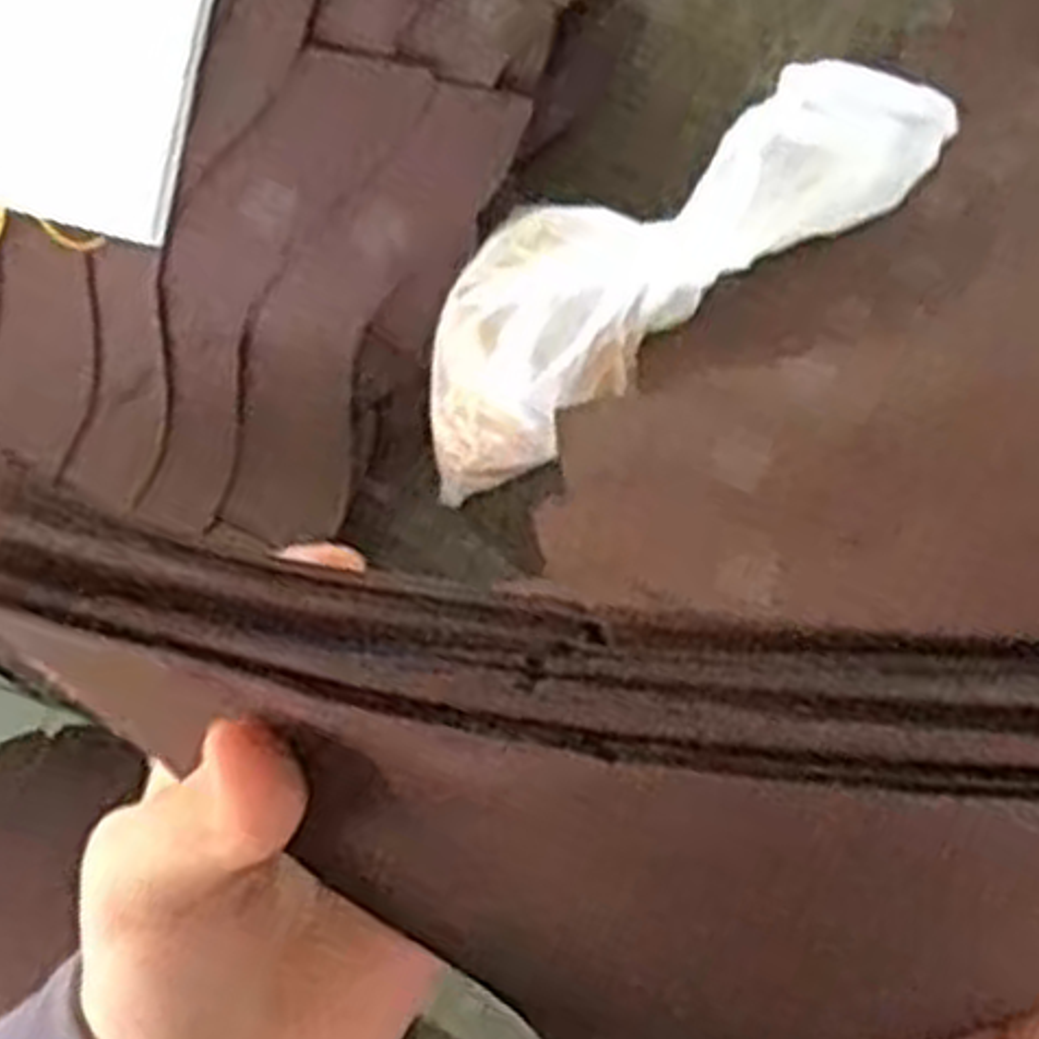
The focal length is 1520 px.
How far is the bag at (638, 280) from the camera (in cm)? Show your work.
Edges: (435, 469), (944, 94)
Real size ≈ 28.6 cm
Size in the image = √((944 − 435)² + (469 − 94)²) = 632 px
Distance from the camera = focal length × real size / size in the image = 1520 × 28.6 / 632 = 68.8 cm
